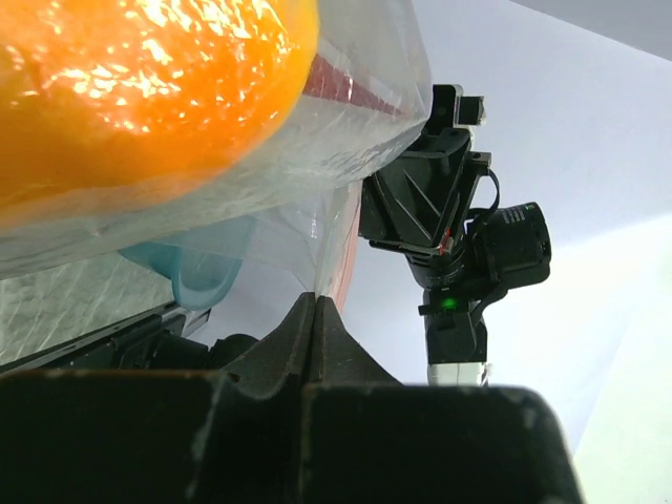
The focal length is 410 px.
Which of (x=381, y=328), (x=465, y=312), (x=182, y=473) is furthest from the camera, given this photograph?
(x=381, y=328)

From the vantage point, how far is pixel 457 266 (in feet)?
1.17

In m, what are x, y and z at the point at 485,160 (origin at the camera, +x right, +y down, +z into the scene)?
(0.112, -0.070, 0.305)

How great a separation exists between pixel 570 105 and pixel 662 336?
498 millimetres

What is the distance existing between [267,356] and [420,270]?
28.9cm

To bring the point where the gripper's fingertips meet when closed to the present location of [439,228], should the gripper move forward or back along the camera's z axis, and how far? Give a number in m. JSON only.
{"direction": "forward", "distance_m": 0.128}

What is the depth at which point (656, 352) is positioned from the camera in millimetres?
820

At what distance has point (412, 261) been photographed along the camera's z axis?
36.0cm

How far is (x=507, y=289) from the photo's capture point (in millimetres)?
365

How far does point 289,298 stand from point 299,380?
2.431ft

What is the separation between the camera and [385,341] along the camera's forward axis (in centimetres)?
81.8

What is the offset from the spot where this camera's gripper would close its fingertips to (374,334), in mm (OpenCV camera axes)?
(85, 141, 668)

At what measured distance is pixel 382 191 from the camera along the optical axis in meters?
0.25

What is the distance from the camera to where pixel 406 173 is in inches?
10.16

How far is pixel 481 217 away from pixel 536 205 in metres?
0.05

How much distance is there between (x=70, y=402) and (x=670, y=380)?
108.3cm

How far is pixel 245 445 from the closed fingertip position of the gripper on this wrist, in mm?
102

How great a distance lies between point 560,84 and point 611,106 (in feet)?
0.36

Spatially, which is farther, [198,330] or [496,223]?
[198,330]

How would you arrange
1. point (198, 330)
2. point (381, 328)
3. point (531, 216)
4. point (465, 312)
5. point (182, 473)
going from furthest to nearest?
point (381, 328), point (198, 330), point (465, 312), point (531, 216), point (182, 473)

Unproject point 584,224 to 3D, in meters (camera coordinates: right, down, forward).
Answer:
(0.495, -0.061, 0.808)

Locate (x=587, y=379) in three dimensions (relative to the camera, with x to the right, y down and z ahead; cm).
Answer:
(51.1, 25.2, 82.2)

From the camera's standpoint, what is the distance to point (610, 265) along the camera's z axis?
0.81 m

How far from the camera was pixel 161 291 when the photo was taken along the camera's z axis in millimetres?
496

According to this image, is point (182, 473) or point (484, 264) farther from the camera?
point (484, 264)

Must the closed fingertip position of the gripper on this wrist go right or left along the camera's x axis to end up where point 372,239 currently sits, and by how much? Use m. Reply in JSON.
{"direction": "right", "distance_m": 0.033}

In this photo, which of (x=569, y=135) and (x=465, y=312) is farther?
(x=569, y=135)
